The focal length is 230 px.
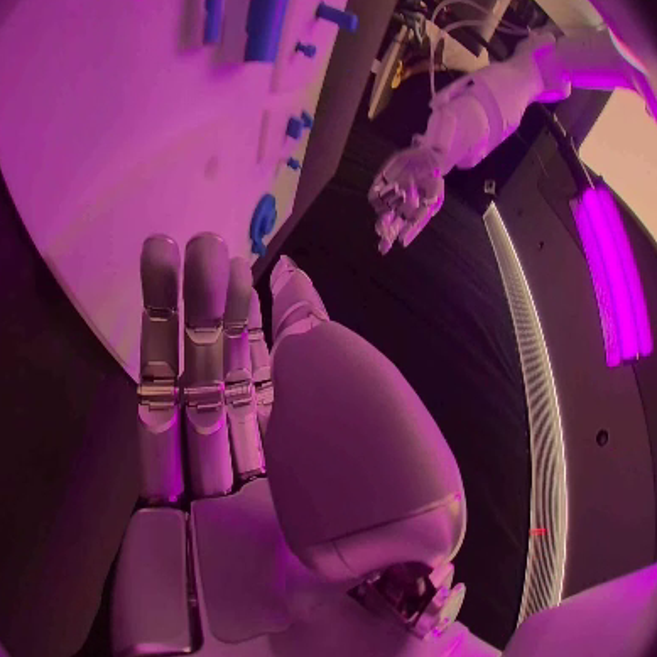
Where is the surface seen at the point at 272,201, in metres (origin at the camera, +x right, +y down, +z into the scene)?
(-0.078, -0.147, 0.303)

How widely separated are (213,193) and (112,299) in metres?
0.118

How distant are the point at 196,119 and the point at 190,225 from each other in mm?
75

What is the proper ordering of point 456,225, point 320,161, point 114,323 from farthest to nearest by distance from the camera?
point 456,225 → point 320,161 → point 114,323

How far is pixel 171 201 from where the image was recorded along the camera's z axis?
0.133 m

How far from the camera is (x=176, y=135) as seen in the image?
10.8 centimetres

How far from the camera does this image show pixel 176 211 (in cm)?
14.3

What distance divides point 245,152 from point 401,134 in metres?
2.609

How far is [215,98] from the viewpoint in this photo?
0.122 m

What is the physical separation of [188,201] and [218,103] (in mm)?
67

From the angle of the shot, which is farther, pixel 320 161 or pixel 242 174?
pixel 320 161

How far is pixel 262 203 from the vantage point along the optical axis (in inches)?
11.19

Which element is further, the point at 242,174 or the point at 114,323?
the point at 242,174

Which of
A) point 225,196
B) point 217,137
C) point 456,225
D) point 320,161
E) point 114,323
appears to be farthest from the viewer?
point 456,225

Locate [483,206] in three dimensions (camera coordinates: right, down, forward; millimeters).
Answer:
(2280, -1415, 2738)

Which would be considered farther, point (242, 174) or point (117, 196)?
point (242, 174)

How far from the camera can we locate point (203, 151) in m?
0.140

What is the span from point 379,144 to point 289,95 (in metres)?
2.317

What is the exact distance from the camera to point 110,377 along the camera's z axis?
135 mm

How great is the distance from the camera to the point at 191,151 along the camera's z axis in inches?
5.05

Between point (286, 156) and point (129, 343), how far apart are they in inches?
11.11

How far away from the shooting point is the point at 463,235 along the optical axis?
210.7cm

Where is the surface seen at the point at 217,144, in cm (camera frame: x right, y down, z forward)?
(-8.9, -12.4, 15.1)
